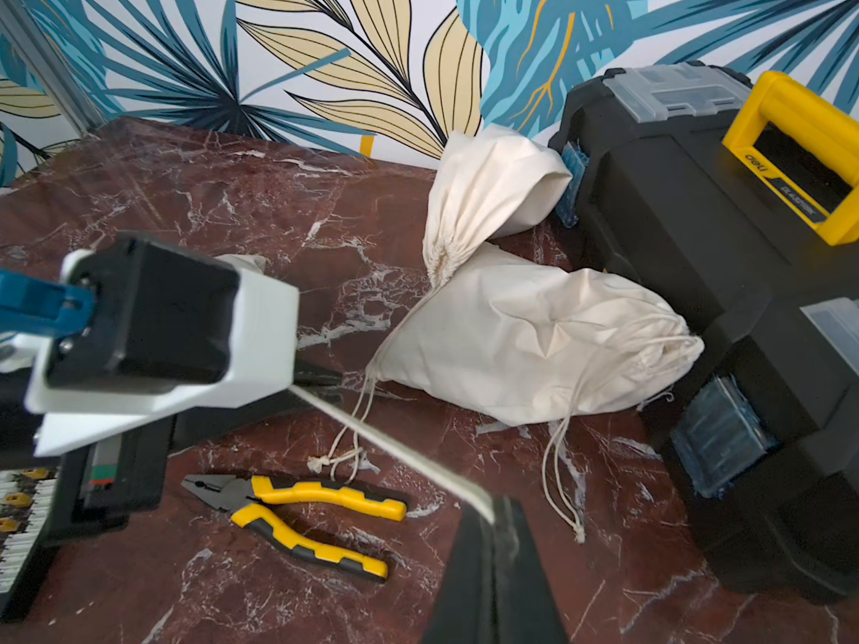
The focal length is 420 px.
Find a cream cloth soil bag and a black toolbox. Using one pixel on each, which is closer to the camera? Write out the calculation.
Cream cloth soil bag: pixel (528, 342), depth ≈ 33.4 cm
Black toolbox: pixel (831, 504), depth ≈ 19.6 cm
Comparison: 19.6 < 33.4
Answer: black toolbox
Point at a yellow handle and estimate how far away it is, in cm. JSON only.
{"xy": [852, 150], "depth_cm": 25.3}
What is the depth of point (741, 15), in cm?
43.4
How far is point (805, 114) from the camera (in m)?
0.279
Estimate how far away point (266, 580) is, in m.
0.301
